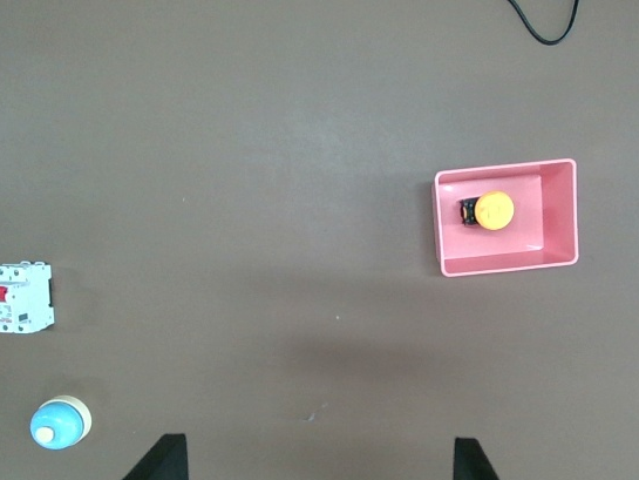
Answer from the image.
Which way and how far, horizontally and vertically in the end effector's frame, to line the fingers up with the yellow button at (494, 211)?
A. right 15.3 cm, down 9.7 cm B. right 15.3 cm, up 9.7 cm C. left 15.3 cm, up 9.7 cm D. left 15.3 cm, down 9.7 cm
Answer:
B
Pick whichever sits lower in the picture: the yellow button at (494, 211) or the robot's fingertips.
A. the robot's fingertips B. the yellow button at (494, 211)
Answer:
A
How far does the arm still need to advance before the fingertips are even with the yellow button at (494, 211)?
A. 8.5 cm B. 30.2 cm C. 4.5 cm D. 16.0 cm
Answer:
B
